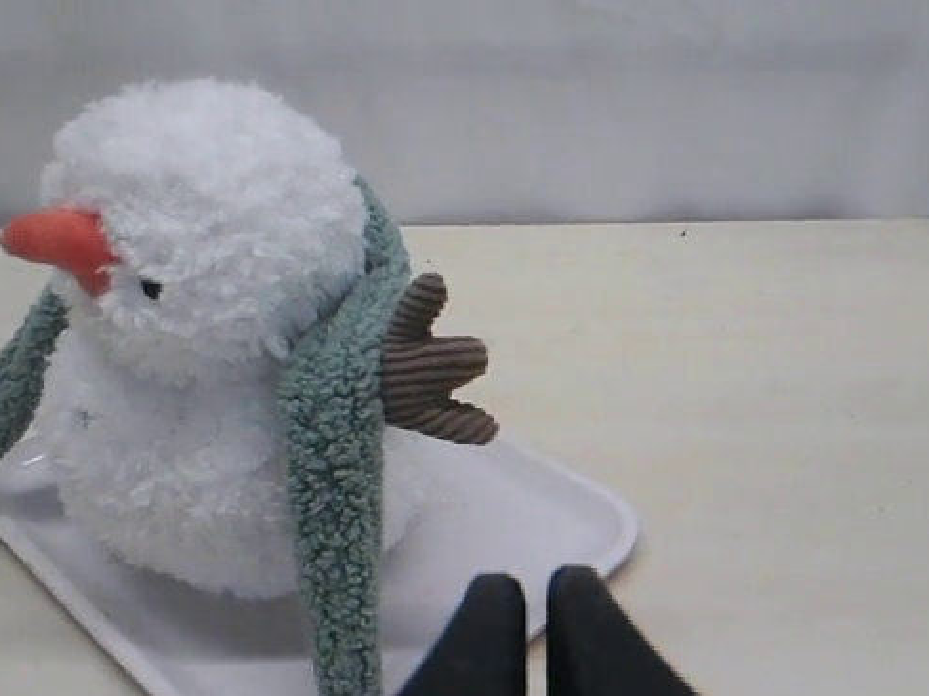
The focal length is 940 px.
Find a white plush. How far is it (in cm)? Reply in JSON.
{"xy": [226, 199], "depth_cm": 27.7}
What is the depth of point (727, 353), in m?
0.547
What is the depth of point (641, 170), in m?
0.693
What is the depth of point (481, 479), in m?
0.441
